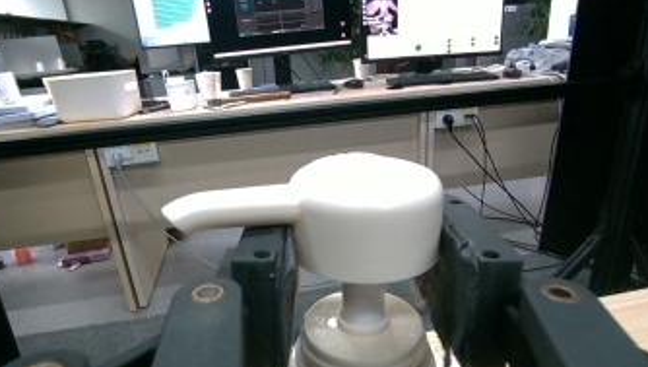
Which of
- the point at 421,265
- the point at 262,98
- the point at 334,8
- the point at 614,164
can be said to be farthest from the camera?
the point at 334,8

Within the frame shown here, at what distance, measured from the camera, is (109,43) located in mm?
4971

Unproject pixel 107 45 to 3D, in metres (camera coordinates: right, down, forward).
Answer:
(-2.549, -1.622, 4.978)

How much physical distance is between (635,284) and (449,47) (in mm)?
1133

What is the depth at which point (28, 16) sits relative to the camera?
14.770 feet

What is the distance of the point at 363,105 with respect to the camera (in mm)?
1074

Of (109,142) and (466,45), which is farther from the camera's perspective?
(466,45)

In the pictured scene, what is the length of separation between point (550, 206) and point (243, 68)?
4.531 feet

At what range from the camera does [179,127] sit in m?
0.983

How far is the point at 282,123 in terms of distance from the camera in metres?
1.031

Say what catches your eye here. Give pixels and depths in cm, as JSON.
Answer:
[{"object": "pump bottle", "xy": [363, 214], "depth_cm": 8.2}]

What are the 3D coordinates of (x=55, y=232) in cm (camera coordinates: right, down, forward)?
(-93.3, 16.9, 144.9)

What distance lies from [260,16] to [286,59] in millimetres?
232

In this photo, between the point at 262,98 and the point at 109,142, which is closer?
the point at 109,142

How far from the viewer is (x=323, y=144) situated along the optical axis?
154.9cm

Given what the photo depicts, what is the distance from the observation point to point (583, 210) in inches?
54.72

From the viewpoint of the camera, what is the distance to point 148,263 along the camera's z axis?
1717 mm

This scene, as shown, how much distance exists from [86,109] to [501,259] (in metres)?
1.557
